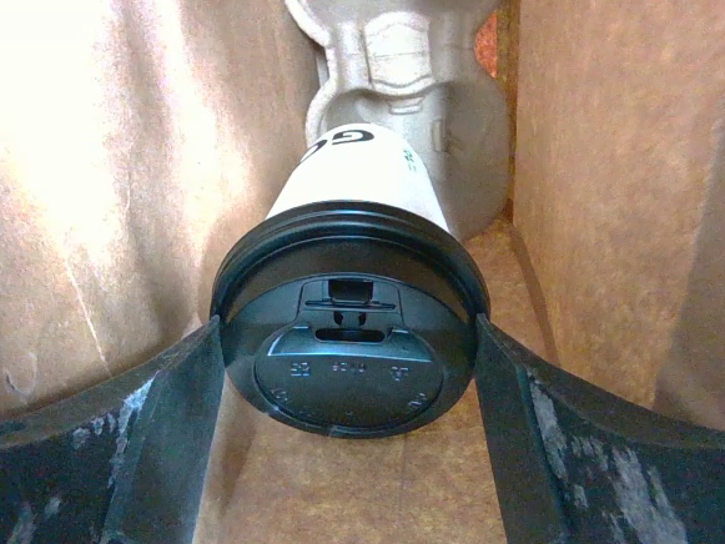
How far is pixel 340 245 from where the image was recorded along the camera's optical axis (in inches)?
5.05

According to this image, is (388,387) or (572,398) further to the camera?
(388,387)

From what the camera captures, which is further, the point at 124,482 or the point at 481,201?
the point at 481,201

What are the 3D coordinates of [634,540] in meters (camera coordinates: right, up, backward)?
(0.034, -0.034, -0.061)

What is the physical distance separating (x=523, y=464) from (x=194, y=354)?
3.00 inches

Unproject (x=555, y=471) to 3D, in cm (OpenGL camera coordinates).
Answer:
(3.2, -3.3, -8.0)

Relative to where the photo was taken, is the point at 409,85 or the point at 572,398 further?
the point at 409,85

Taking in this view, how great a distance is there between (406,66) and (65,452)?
215mm

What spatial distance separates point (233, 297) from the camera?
136 mm

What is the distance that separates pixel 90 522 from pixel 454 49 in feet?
0.743

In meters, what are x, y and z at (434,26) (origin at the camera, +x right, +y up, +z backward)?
(0.033, 0.113, -0.222)

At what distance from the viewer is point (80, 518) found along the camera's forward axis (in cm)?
7.1

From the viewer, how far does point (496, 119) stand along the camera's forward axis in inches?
9.92

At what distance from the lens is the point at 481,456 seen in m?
0.172

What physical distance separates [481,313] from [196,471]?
85mm

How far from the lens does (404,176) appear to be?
173mm

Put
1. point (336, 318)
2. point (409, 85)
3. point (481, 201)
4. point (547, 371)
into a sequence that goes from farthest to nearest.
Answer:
point (481, 201) > point (409, 85) > point (336, 318) > point (547, 371)

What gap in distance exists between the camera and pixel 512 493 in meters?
0.104

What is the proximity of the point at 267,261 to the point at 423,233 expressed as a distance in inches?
1.68

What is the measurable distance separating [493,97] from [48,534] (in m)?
0.243

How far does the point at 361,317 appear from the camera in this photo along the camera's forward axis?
129 mm

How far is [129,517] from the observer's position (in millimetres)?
84

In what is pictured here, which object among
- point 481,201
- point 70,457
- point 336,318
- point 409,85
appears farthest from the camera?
point 481,201
